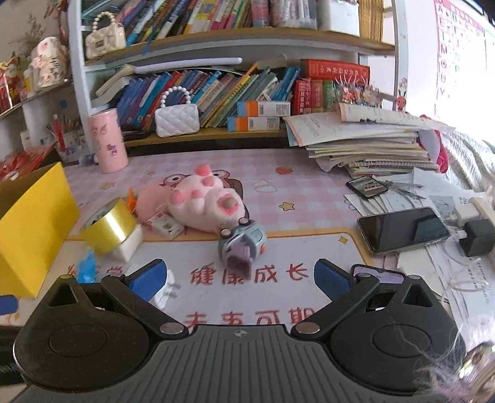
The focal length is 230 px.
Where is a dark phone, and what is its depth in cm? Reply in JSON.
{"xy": [406, 230], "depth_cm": 27.7}
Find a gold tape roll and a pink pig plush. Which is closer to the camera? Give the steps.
Gold tape roll: pixel (109, 227), depth ~ 26.4 cm
Pink pig plush: pixel (200, 203), depth ~ 29.8 cm
Compare the depths: 26.4 < 29.8
Answer: gold tape roll
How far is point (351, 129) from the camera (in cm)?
40.4
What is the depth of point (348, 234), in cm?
31.1
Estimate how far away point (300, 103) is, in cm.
62.0
